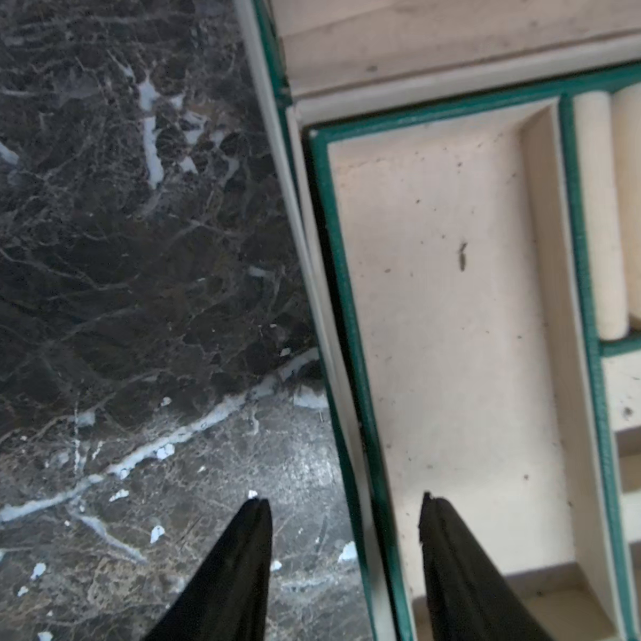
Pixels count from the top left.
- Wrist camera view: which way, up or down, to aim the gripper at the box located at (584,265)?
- It has to go up to point at the box.
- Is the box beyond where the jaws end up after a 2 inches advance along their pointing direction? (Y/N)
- N
